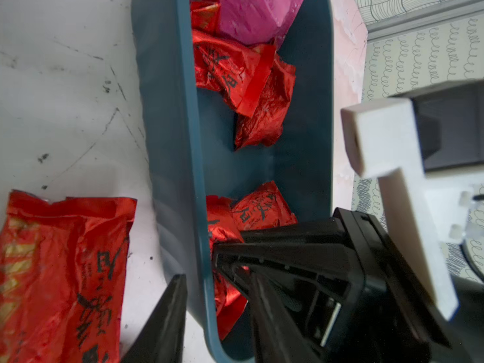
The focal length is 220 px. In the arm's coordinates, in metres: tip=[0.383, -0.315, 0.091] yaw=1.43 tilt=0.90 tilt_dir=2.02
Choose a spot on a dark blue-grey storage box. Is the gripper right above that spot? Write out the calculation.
Dark blue-grey storage box: pixel (197, 167)
Spot straight below the gripper: (201, 276)
Offset right in the picture ≈ -0.009 m
Offset up in the picture ≈ 0.048 m
Picture right, in the arm's axes = (cos(yaw), sin(yaw)) = (cos(1.43), sin(1.43)) = (0.140, 0.990)
Picture up, in the arm's axes = (-sin(yaw), cos(yaw)) = (-0.990, 0.140)
Move = offset right × picture right + offset up × picture up = -0.009 × (0.140, 0.990) + 0.048 × (-0.990, 0.140) = (-0.049, -0.002) m
Goal = tip + move = (0.383, -0.315) + (-0.049, -0.002) = (0.334, -0.317) m
Length of the move = √((-0.049)² + (-0.002)²) = 0.049 m
Lined up (within 0.02 m)? 0.049 ≥ 0.02, so no
